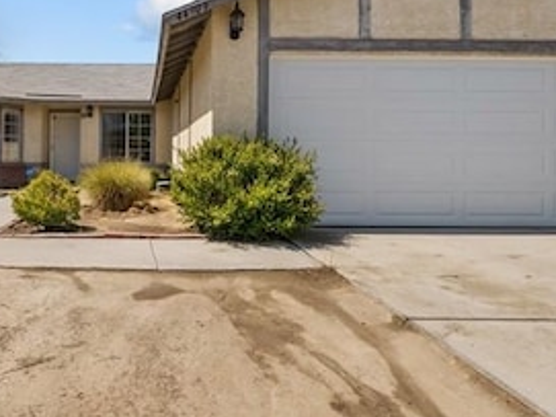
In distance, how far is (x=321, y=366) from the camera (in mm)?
3995

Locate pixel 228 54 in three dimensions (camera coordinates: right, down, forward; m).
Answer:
(-0.75, -2.28, 8.40)

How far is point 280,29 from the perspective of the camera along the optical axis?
8.58 metres

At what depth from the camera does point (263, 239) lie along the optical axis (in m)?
7.69

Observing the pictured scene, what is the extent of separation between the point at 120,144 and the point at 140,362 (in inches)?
597

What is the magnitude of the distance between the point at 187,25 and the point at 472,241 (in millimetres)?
5168

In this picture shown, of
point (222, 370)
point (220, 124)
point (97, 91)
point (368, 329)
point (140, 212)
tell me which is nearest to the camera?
point (222, 370)

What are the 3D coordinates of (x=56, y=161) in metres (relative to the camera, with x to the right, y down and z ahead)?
(-7.27, -1.54, 17.79)

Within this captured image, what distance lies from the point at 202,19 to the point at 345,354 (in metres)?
6.43

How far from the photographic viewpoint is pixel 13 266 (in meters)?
5.77

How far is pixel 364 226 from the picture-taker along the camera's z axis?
927 centimetres

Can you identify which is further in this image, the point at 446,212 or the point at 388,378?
the point at 446,212

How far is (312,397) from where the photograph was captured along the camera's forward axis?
3564 mm

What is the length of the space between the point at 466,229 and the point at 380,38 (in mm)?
3140

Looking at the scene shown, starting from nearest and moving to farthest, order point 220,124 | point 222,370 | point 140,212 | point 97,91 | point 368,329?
point 222,370
point 368,329
point 220,124
point 140,212
point 97,91

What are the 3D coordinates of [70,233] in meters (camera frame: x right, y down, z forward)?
(-2.96, 0.36, 7.83)

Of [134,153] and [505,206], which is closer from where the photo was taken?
[505,206]

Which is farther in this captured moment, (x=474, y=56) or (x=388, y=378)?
(x=474, y=56)

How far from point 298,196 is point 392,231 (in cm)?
206

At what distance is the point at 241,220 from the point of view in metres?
7.49

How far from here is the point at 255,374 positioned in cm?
377

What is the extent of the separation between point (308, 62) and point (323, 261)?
11.5 ft

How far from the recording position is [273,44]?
855 centimetres
